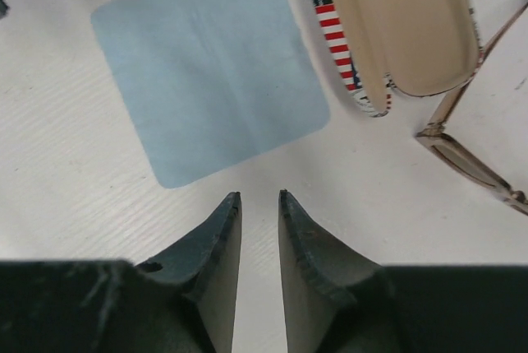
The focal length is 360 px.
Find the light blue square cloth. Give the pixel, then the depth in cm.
<209, 65>, 25 cm
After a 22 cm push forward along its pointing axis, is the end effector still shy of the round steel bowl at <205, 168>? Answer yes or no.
No round steel bowl in this image
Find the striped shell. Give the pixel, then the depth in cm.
<406, 24>, 25 cm
